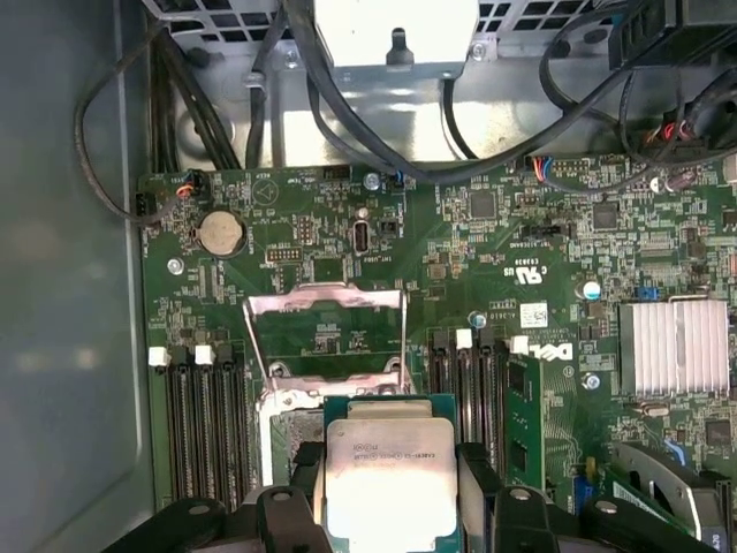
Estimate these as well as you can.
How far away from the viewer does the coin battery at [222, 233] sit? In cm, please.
21 cm
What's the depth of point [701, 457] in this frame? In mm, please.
218 mm
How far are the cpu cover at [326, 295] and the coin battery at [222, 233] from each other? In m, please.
0.06 m
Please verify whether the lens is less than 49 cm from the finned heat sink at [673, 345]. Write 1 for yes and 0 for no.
1
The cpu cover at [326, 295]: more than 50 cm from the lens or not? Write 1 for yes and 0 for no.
0
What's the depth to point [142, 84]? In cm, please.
22 cm
